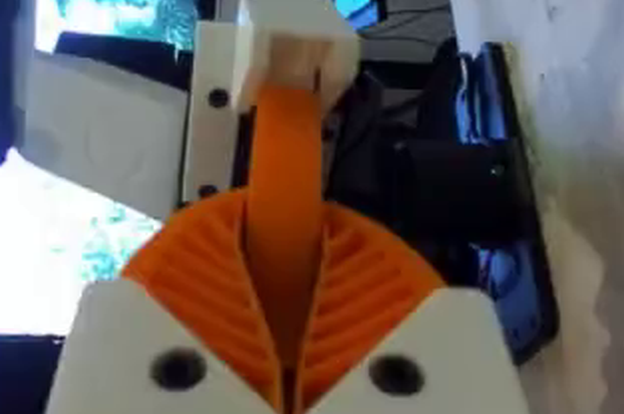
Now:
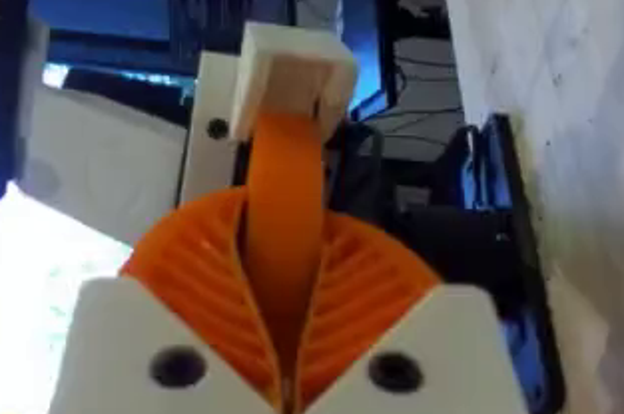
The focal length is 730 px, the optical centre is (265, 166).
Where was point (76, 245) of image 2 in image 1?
hidden
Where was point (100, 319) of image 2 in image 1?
on the gripper
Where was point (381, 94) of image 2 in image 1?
[371, 5]
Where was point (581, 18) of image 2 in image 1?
out of view
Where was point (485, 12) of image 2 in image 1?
out of view
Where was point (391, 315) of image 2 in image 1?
on the gripper
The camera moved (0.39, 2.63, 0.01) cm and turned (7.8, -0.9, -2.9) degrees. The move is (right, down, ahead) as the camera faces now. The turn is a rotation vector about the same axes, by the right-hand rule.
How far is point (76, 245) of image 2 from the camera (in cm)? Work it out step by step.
Same point in image 1: hidden, so can't triangulate
Estimated depth ≈ 255.9 cm
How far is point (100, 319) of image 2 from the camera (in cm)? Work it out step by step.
Same point in image 1: it moves with the camera, so can't triangulate
Estimated depth ≈ 12.5 cm
